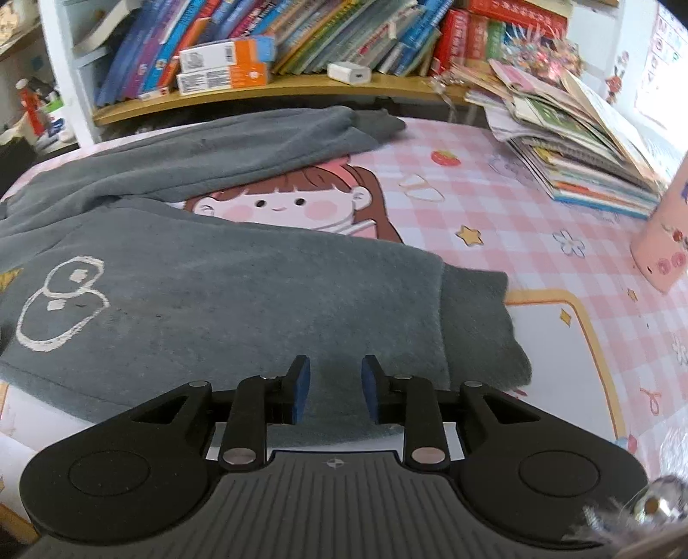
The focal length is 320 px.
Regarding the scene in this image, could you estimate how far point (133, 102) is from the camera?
424mm

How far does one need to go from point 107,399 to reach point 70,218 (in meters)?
0.230

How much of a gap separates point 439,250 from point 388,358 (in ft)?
0.405

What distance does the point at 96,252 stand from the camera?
0.240 meters

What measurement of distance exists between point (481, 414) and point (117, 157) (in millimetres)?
455

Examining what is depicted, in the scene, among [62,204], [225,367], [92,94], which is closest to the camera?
[225,367]

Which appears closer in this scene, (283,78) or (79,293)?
(79,293)

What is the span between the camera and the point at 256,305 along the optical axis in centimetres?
20.2

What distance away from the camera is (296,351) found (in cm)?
18.1

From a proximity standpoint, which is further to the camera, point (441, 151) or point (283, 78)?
point (283, 78)

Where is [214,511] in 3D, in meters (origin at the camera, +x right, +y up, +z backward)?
(-0.019, -0.036, -0.040)

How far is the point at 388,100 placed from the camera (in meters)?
0.459

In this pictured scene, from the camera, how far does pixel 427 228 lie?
267 mm

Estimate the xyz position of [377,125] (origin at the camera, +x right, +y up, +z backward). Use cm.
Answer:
(5.5, 19.5, -35.5)

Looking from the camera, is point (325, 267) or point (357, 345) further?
point (325, 267)

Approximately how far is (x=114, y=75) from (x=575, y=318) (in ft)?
2.479

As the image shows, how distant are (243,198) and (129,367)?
18.6 centimetres

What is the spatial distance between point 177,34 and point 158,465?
0.587 m

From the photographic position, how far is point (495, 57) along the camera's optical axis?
1.429 ft

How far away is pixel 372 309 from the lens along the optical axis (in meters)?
0.194

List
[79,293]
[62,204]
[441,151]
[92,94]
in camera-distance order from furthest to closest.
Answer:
[92,94] → [441,151] → [62,204] → [79,293]

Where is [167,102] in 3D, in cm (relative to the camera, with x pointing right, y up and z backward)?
(-26.3, 29.2, -40.1)

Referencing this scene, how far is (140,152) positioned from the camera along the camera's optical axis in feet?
1.086
